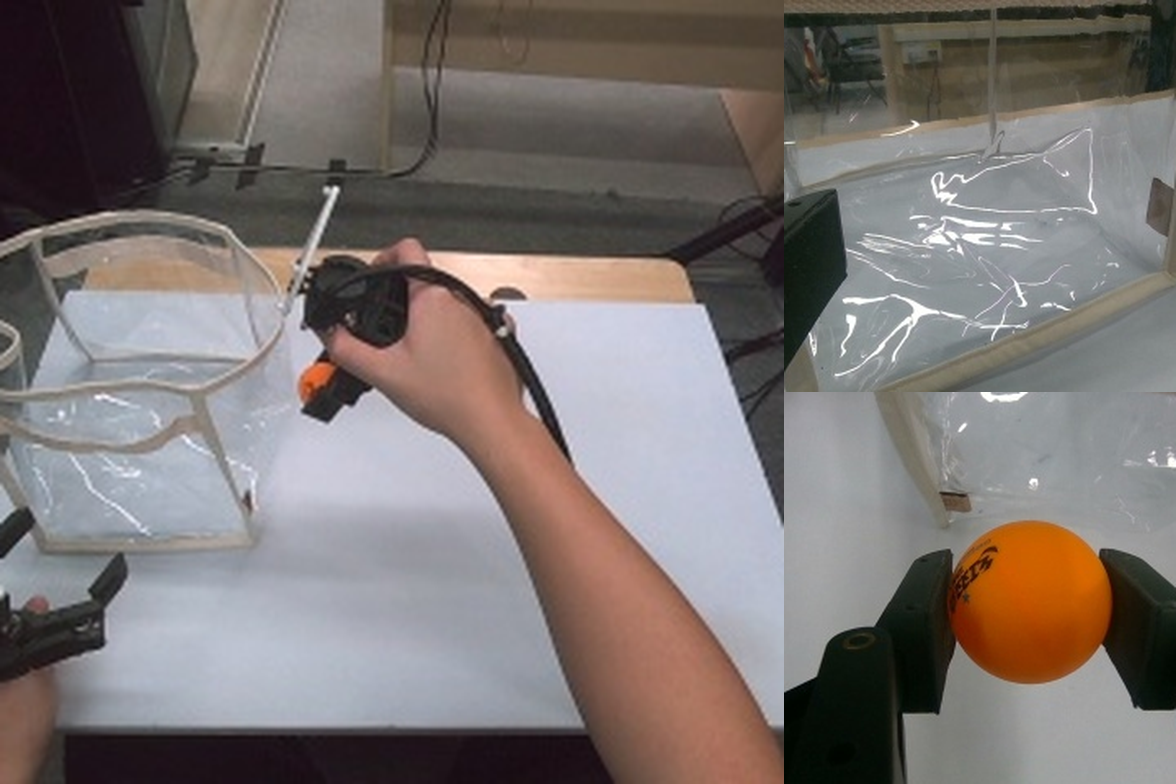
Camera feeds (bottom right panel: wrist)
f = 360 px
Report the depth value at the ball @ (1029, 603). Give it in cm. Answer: It's 8.1 cm away.
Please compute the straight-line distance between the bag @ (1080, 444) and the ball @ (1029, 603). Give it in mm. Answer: Straight line: 231 mm.
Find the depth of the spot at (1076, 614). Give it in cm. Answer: Around 8.1 cm.
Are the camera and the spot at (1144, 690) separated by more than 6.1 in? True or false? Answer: False.
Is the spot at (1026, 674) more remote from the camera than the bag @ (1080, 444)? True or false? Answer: False.
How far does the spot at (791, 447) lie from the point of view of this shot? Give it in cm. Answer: 30.4 cm, roughly.
